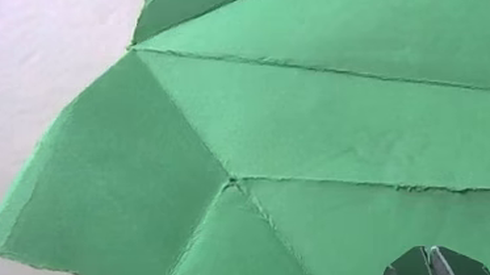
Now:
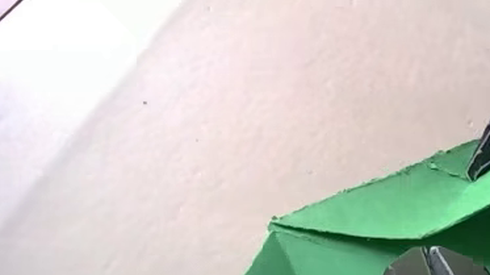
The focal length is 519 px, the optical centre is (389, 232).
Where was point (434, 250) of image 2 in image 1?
on the gripper
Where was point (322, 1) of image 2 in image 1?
out of view
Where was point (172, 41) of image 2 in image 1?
out of view
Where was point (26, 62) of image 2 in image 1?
out of view
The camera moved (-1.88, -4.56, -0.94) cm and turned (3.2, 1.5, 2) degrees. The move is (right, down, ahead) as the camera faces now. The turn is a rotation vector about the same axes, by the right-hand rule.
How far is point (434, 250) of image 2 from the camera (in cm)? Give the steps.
Match in image 1: it moves with the camera, so can't triangulate
Estimated depth ≈ 8.6 cm
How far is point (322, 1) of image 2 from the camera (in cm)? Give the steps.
Match in image 1: out of view, so can't triangulate
Estimated depth ≈ 20.1 cm
